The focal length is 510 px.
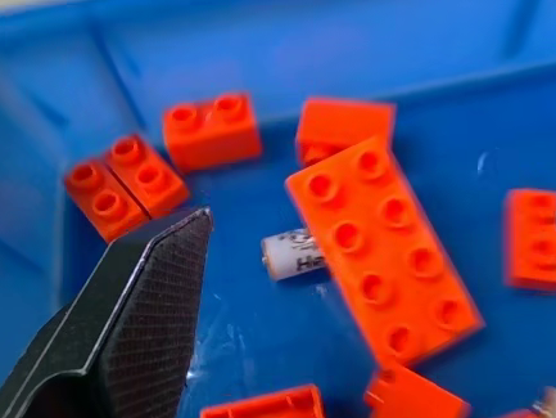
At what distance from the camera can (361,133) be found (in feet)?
0.56

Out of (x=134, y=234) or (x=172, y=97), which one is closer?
(x=134, y=234)

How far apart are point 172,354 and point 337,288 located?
9.0 cm

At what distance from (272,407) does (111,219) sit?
0.08m

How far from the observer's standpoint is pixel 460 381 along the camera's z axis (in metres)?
0.14

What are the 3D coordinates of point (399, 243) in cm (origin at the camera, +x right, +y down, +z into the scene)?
(3.6, 1.0, 15.0)

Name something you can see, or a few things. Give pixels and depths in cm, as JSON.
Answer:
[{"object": "long orange block", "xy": [385, 252], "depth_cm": 14.9}]

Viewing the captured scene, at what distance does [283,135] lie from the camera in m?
0.19

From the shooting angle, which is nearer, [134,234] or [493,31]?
[134,234]

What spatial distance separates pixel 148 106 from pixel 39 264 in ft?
0.21

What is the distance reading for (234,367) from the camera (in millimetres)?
156

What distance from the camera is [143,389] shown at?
69 mm

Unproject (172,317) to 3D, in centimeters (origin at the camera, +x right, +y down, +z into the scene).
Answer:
(-1.6, 1.7, 8.0)

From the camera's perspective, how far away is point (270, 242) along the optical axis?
16.6cm

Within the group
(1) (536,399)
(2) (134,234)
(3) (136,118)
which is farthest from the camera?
(3) (136,118)

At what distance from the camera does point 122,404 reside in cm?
6.4

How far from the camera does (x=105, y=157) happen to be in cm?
18.6

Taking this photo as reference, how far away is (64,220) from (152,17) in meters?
0.08
